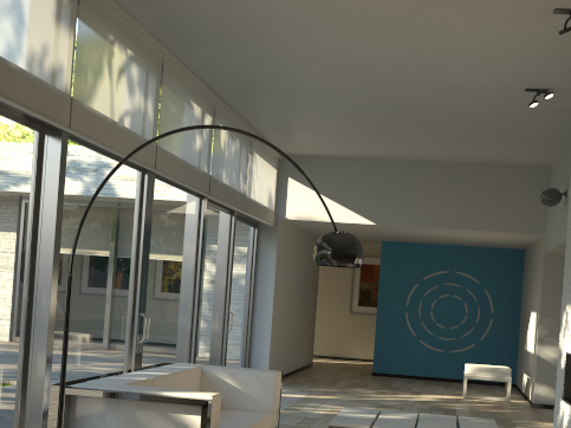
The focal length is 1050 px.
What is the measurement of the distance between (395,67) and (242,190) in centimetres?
362

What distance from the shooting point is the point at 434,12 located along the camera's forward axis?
679cm

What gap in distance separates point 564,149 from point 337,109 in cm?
297

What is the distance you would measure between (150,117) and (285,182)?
5962 millimetres

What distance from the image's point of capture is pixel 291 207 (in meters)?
13.8

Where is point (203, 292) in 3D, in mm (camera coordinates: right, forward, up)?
(-839, 10749, -810)

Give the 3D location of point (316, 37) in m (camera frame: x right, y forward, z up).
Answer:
(0.22, 7.63, 1.26)

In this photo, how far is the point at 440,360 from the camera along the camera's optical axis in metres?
16.7

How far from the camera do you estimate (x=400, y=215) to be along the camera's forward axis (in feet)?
44.7

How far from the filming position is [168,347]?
9119 millimetres

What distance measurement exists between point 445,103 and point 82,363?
14.6 ft

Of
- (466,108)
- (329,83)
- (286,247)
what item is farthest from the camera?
(286,247)

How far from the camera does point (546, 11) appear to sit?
6591 millimetres

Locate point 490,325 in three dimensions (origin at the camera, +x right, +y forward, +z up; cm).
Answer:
(327, 1668, -179)

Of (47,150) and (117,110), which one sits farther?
(117,110)

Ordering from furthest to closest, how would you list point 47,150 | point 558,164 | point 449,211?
point 449,211 → point 558,164 → point 47,150

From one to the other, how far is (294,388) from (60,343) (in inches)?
287

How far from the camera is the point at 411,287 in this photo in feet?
55.5

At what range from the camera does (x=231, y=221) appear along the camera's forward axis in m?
11.9

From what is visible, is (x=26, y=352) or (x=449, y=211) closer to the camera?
(x=26, y=352)

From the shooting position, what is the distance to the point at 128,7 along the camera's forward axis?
7189mm

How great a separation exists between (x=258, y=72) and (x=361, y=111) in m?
1.77

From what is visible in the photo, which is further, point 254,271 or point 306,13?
point 254,271
